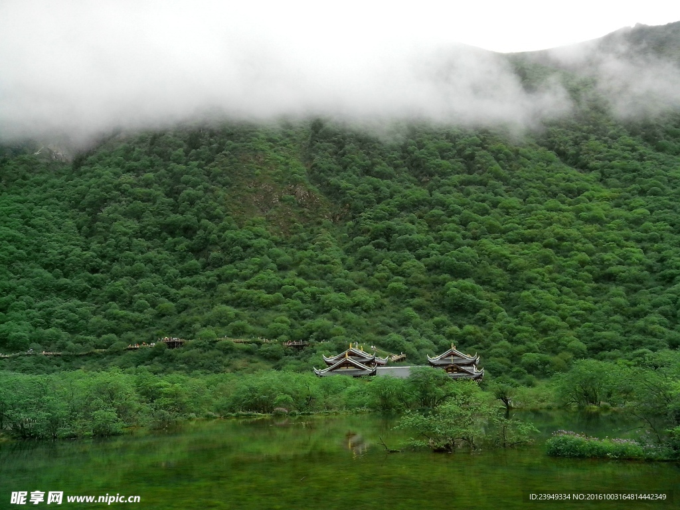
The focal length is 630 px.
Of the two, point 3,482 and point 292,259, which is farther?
point 292,259

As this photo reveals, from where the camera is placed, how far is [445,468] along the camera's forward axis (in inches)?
802

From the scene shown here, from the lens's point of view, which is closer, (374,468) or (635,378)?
(374,468)

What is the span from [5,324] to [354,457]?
182 feet

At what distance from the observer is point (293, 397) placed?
42625 mm

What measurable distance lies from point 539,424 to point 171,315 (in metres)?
48.9

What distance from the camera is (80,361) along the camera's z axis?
207 feet

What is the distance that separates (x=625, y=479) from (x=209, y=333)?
51.3m

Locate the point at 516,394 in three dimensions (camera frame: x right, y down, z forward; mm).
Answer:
(12965, 10192, 46125)

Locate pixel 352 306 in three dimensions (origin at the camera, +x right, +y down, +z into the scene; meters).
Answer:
(1.41, 5.90, 72.12)

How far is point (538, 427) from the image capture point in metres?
32.3

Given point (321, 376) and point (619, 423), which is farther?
point (321, 376)

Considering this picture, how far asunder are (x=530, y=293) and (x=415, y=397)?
3241 centimetres

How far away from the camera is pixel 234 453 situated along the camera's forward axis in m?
25.3

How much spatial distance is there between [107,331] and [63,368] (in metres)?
8.27

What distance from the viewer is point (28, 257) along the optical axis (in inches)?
3063

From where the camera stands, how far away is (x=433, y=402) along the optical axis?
38.4 meters

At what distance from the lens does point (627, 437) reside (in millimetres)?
25781

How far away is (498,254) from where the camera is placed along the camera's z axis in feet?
250

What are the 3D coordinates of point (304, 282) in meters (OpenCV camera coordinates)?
(-4.21, 3.26, 74.56)

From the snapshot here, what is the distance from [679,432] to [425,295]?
53717 millimetres

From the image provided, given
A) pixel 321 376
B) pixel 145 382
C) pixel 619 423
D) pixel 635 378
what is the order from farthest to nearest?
pixel 321 376 → pixel 145 382 → pixel 619 423 → pixel 635 378

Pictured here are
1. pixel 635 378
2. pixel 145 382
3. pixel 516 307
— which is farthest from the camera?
pixel 516 307
